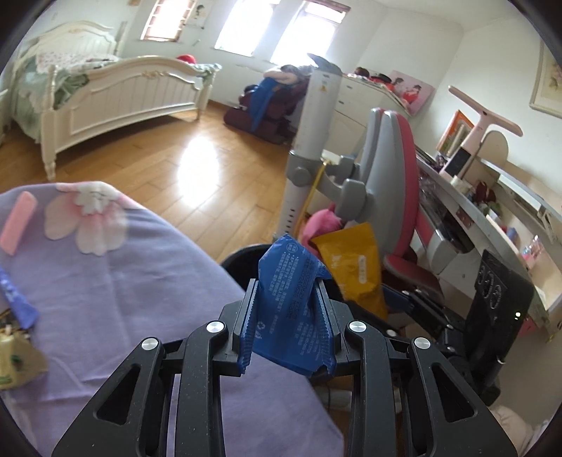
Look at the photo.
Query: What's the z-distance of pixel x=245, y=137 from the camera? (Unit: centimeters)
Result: 214.6
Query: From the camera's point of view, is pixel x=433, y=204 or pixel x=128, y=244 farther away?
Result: pixel x=433, y=204
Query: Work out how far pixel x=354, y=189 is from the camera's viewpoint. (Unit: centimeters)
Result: 44.0
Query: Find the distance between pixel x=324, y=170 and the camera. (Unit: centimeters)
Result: 52.5
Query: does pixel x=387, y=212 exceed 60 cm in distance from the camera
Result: no
